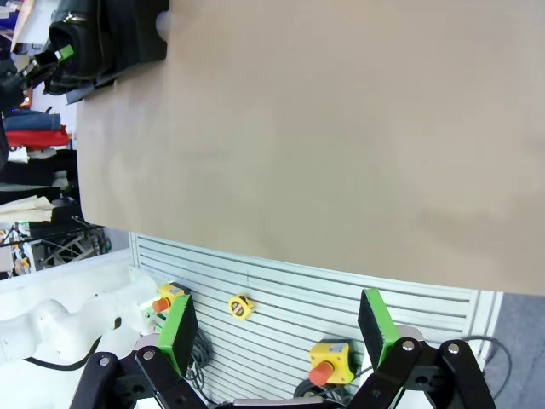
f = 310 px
(1) Quick one: is the yellow tape measure at (241, 307) under 13 centimetres wide?
Solution: Yes.
